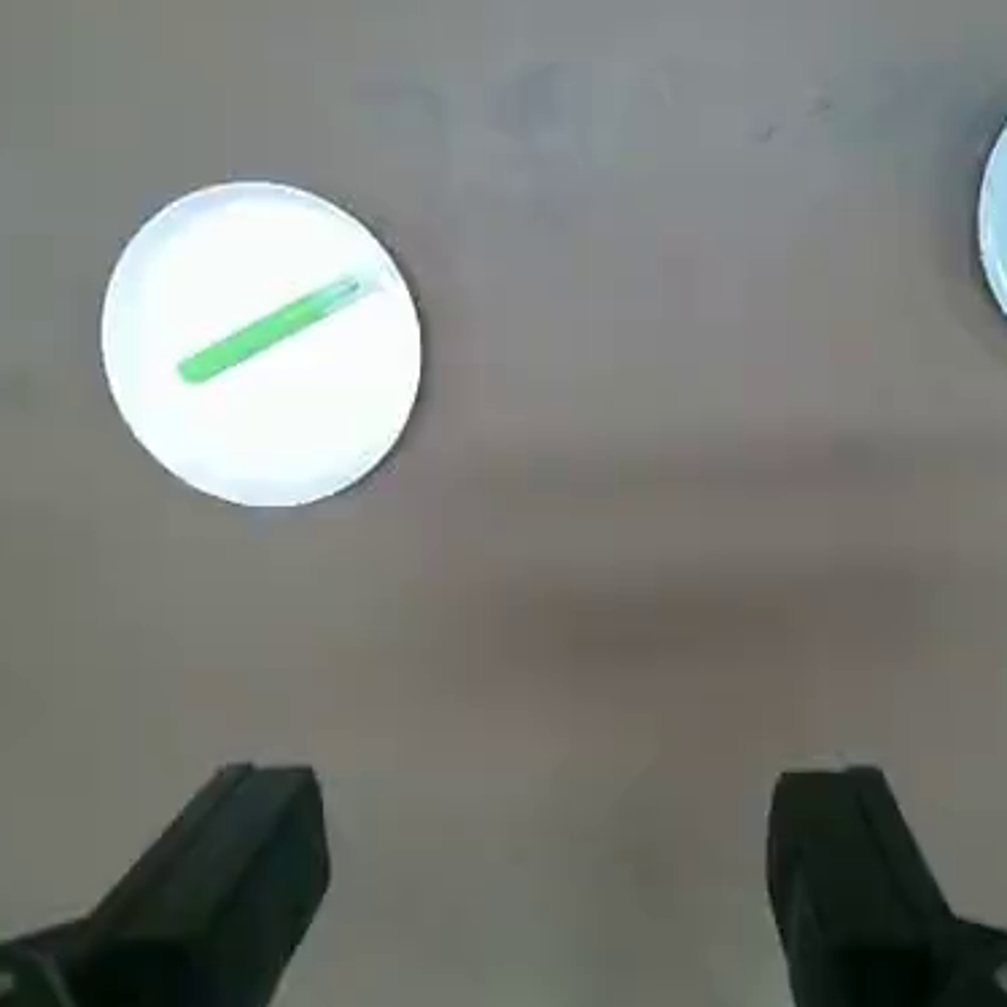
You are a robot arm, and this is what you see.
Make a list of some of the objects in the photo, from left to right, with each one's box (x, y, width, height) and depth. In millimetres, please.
- white round plate: [102, 183, 321, 323]; 603 mm
- green marker: [178, 275, 196, 110]; 602 mm

